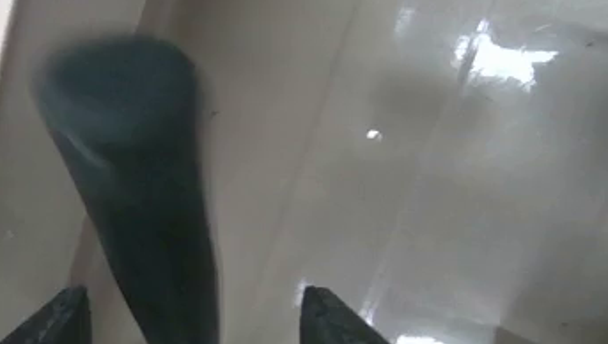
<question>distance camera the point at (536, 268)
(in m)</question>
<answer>Approximately 0.270 metres.</answer>
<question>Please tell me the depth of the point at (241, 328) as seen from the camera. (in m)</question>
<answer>Roughly 0.303 metres.</answer>
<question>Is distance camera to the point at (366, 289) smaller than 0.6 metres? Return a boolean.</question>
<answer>true</answer>
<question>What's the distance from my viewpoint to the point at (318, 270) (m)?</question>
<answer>Its depth is about 0.293 metres.</answer>
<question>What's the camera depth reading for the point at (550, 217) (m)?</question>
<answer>About 0.267 metres.</answer>
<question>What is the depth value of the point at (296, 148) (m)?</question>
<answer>Maybe 0.292 metres.</answer>
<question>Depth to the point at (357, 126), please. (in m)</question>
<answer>Estimated at 0.284 metres.</answer>
